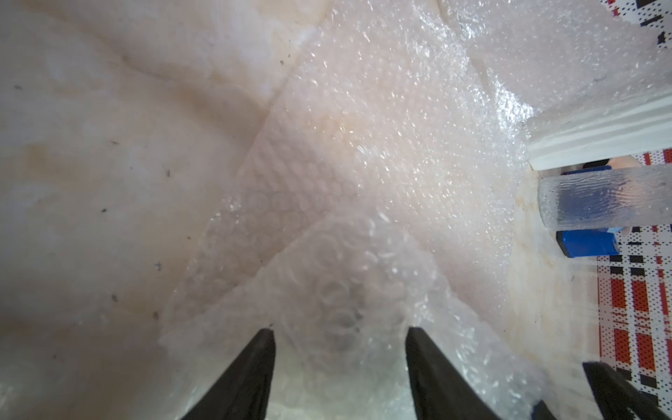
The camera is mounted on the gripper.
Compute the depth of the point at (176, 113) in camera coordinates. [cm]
About 10.6cm

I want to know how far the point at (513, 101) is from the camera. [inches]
About 10.2in

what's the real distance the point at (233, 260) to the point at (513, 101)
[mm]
About 314mm

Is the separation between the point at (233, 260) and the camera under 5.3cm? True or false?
False

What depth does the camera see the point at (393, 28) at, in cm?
About 19.9cm

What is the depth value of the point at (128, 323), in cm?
About 9.1cm

